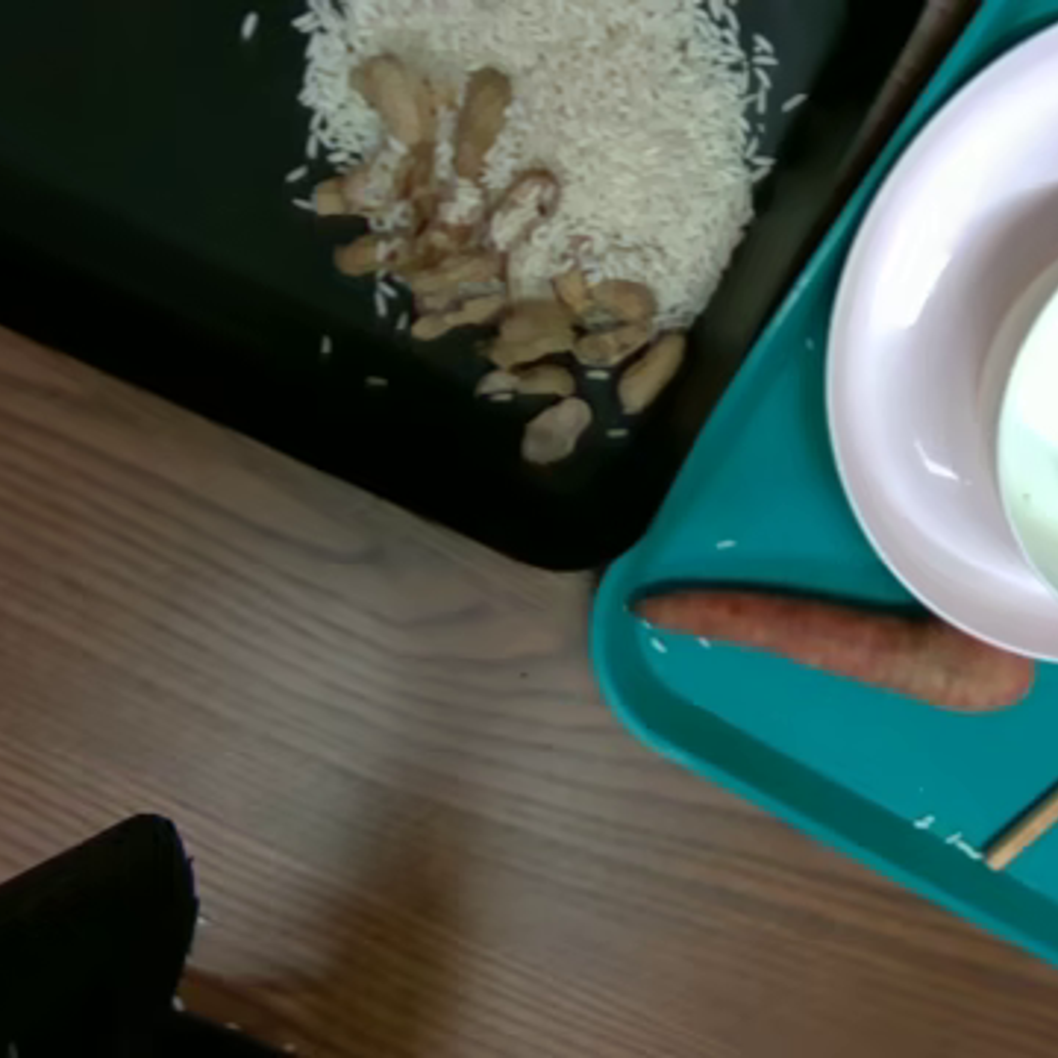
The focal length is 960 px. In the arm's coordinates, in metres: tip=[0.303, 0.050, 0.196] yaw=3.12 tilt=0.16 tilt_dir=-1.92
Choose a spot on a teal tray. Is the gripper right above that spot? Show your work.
Teal tray: at (897, 777)
Going straight down, the gripper lands at: (614, 441)
Offset right in the picture ≈ 0.099 m
Offset up in the picture ≈ -0.119 m
Picture right, in the arm's axes = (cos(yaw), sin(yaw)) = (cos(3.12), sin(3.12)) = (-1.000, 0.022)
Picture up, in the arm's axes = (-sin(yaw), cos(yaw)) = (-0.022, -1.000)
Move = offset right × picture right + offset up × picture up = 0.099 × (-1.000, 0.022) + (-0.119) × (-0.022, -1.000) = (-0.096, 0.121) m
Target = tip + move = (0.303, 0.050) + (-0.096, 0.121) = (0.207, 0.171) m
Length of the move = √((-0.096)² + 0.121²) = 0.154 m
Lined up (within 0.02 m)? 0.154 ≥ 0.02, so no
